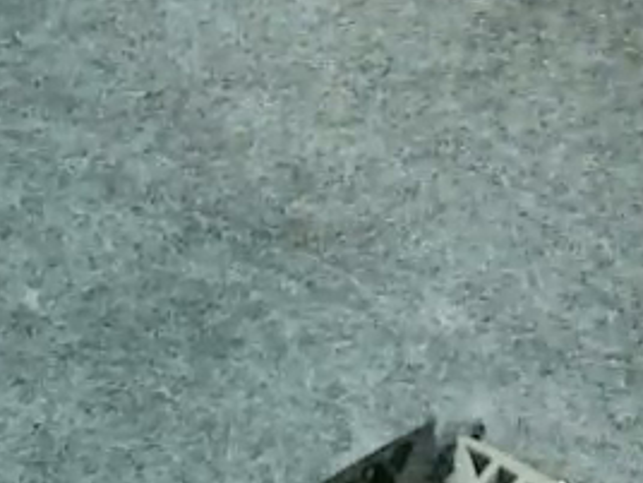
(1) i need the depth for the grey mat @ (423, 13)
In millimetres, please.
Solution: 257
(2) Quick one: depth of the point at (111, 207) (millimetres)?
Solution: 245
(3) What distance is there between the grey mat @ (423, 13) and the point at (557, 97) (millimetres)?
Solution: 39
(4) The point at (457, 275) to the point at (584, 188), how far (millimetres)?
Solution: 34
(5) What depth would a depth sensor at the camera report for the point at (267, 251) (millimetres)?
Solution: 235
